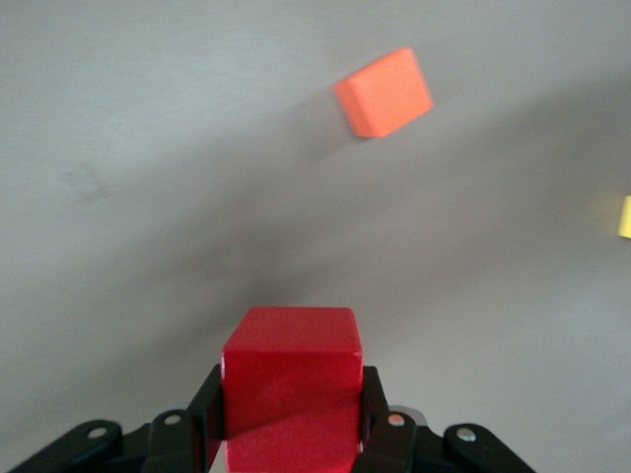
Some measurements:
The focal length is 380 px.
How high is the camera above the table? It's 32.8 cm up.
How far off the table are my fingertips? I'd estimate 19.0 cm.
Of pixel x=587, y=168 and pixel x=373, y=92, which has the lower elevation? It's pixel x=587, y=168.
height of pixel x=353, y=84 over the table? Its height is 3.6 cm.
